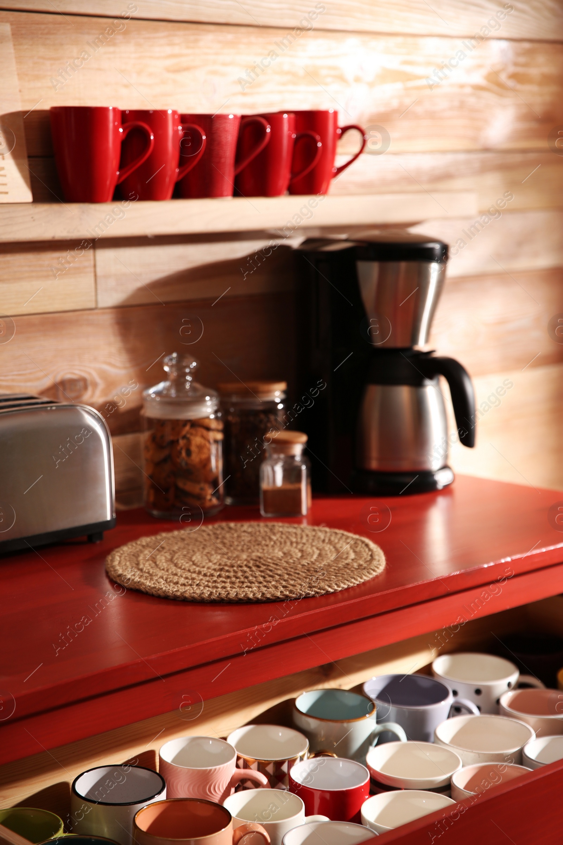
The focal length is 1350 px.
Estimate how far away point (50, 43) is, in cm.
169.6
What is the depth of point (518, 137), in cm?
224.3
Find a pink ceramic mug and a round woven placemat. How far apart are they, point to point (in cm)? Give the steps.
Pink ceramic mug: pixel (202, 769), depth ≈ 146.9 cm
Round woven placemat: pixel (245, 563), depth ≈ 159.1 cm
Difference across the image ≈ 21.6 cm
Depth difference = 159.1 − 146.9 = 12.2 cm
Straight-line distance = √(difference across the image² + depth difference²) = √(21.6² + 12.2²) = 24.8 cm
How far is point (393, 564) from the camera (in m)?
1.604
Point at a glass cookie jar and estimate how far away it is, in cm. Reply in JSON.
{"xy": [182, 444], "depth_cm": 175.1}
